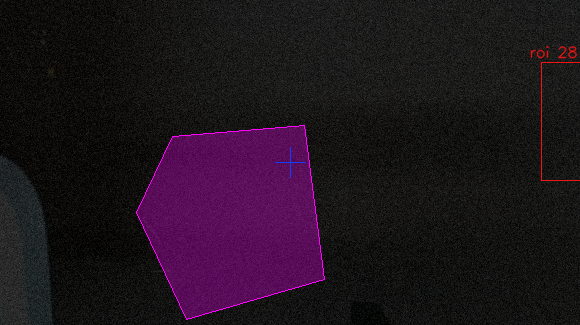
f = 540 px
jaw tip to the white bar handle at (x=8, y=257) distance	6.3cm
